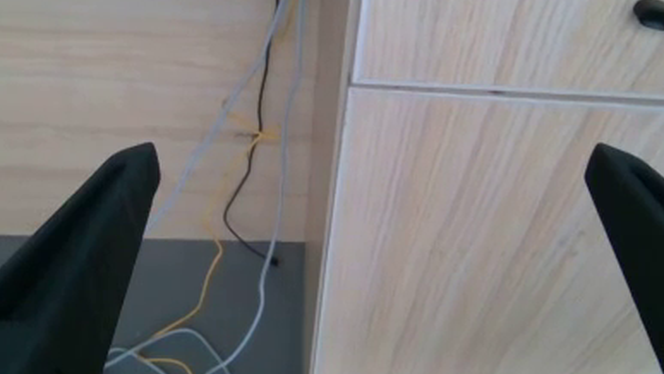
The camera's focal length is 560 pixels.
spatial distance point (x=18, y=234) to point (x=186, y=342) (centimeters): 45.4
sensor-to-point (x=244, y=234) distance (centimeters): 119.1
point (x=7, y=314) / point (x=477, y=196) distance (centimeters): 39.0
camera proximity point (x=18, y=234) vs point (x=477, y=196): point (x=477, y=196)
direct distance point (x=244, y=234)–point (x=476, y=14) (centimeters): 92.6
point (x=258, y=165) depth (from camera) (centimeters): 105.1
